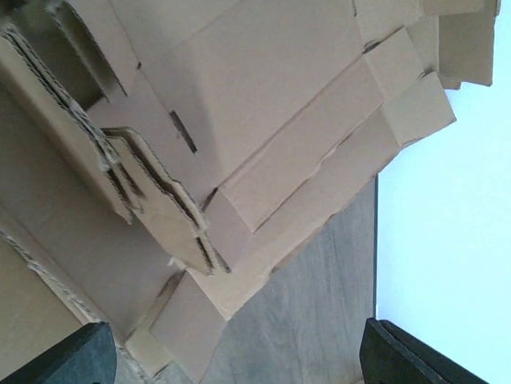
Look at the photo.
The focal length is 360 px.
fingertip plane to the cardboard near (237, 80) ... 17.5 cm
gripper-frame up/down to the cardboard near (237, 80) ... up by 5.0 cm
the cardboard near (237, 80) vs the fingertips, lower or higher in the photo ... higher
